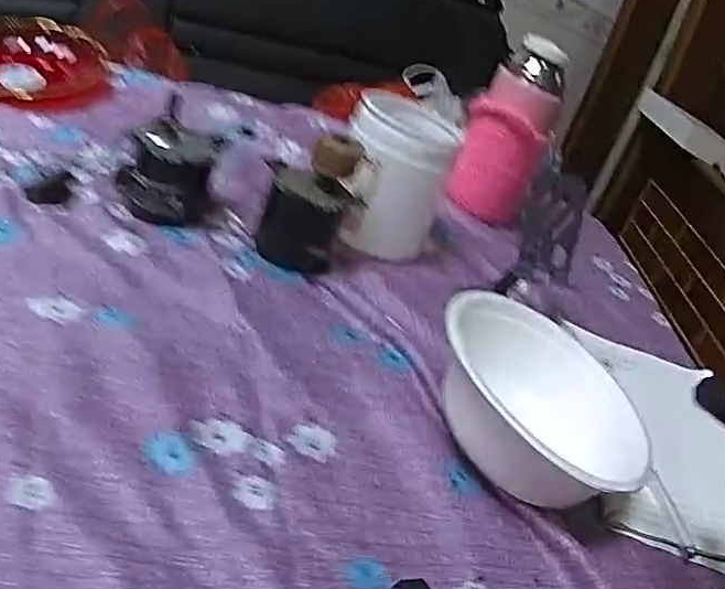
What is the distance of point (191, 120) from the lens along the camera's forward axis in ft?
1.940

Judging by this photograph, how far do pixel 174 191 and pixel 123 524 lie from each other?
245 mm

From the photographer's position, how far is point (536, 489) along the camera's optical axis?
1.160 ft

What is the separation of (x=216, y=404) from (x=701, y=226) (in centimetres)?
121.9

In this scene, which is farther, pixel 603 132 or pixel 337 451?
pixel 603 132

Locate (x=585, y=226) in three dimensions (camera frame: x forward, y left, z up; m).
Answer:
(0.786, -0.273, 0.087)

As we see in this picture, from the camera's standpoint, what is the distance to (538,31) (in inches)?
71.63

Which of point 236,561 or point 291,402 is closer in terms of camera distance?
point 236,561

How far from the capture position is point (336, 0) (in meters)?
1.447

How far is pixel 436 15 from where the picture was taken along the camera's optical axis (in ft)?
5.025

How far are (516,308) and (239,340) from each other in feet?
0.596

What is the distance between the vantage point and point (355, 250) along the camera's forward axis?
517 mm

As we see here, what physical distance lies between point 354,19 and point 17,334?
133.9 cm

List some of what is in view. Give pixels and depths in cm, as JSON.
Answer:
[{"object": "bowl", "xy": [543, 411], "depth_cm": 43.6}]

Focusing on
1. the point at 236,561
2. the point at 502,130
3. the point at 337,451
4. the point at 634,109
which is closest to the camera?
the point at 236,561

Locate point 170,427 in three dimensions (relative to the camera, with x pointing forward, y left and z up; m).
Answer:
(0.307, 0.091, -0.063)

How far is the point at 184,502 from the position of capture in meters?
0.277

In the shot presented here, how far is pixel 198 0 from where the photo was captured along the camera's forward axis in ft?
4.384
